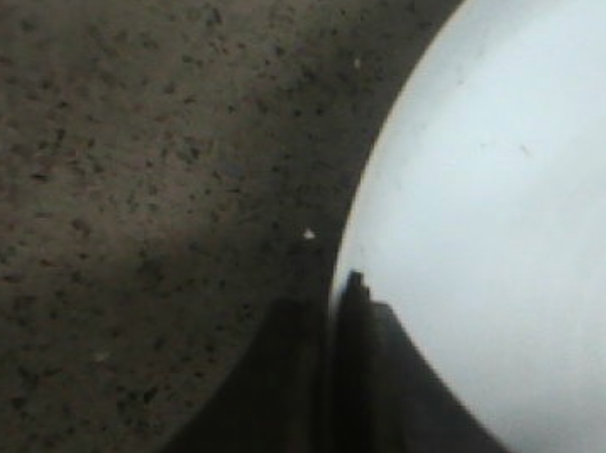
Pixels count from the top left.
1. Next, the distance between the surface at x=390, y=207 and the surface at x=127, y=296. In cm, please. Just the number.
5.3
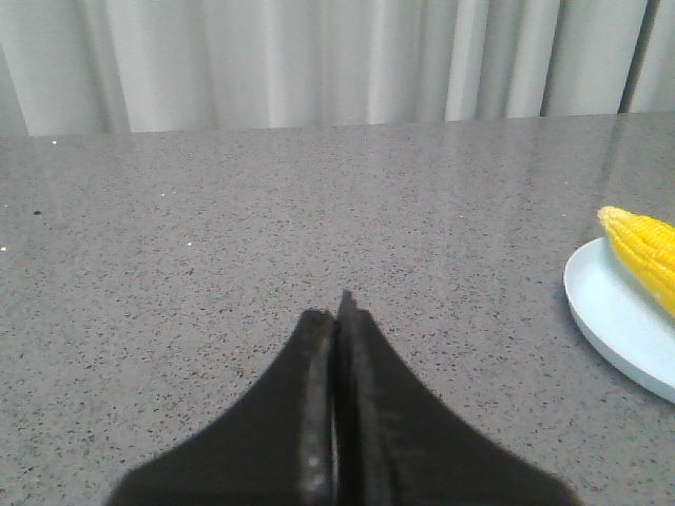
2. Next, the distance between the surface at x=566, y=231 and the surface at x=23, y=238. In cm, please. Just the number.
47.3
